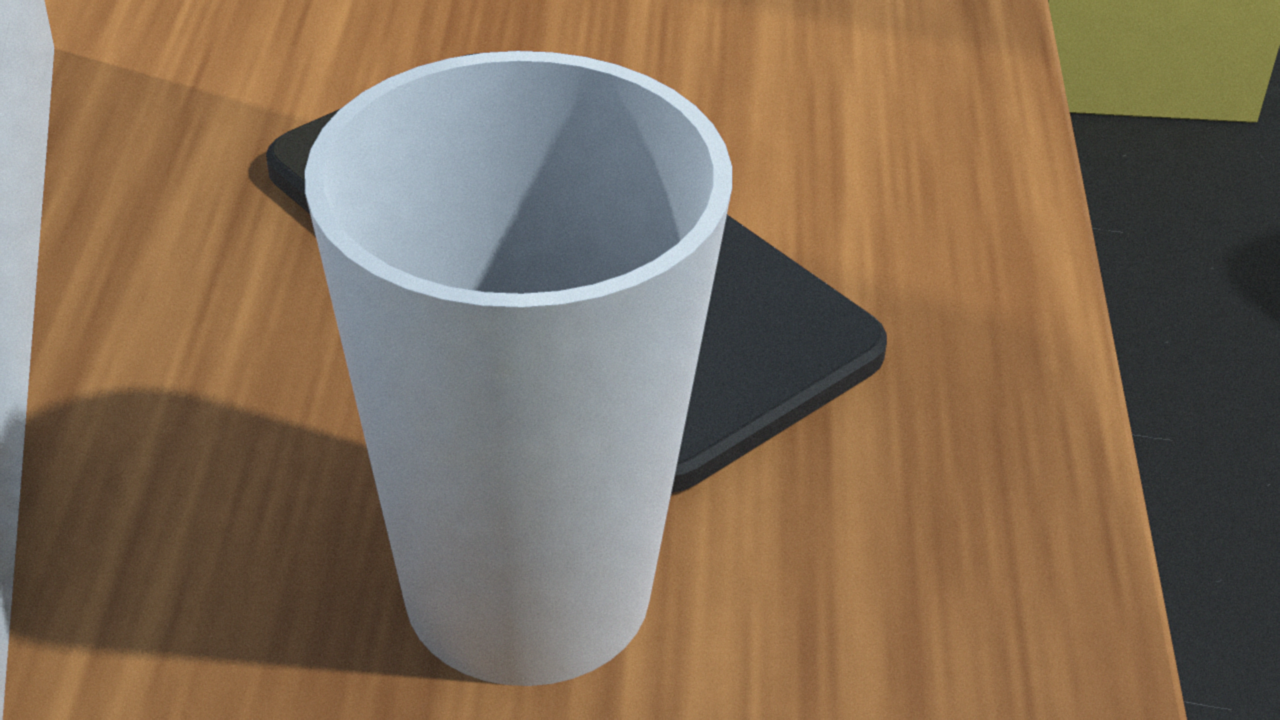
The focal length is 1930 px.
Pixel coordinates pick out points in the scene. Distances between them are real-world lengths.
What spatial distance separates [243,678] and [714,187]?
0.13 m

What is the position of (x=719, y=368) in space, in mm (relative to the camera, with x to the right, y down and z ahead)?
(17, 2, 418)

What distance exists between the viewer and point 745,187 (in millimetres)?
480

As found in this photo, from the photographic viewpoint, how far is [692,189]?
32.7cm

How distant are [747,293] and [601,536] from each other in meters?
0.12

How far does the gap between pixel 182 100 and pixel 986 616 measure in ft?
0.83

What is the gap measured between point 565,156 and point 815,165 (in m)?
0.15

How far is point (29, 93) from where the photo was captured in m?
0.47

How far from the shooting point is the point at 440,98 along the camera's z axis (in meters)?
0.34

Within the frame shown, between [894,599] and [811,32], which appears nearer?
[894,599]

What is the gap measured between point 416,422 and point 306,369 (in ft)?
0.39

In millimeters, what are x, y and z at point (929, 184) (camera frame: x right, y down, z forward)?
(72, -44, 483)

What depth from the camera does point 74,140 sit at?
19.19 inches

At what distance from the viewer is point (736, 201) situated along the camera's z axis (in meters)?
0.48

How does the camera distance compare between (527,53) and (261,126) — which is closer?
(527,53)

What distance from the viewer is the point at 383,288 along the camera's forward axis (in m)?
0.29

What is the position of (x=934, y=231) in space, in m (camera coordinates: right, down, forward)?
(0.071, -0.031, 0.469)

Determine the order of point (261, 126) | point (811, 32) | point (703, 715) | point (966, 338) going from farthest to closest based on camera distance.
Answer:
point (811, 32) → point (261, 126) → point (966, 338) → point (703, 715)

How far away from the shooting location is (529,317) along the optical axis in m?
0.29

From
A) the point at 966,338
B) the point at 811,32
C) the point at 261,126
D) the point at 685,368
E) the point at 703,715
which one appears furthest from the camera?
the point at 811,32

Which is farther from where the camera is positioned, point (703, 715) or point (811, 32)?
point (811, 32)

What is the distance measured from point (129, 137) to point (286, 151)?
46mm

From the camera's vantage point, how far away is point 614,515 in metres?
0.33
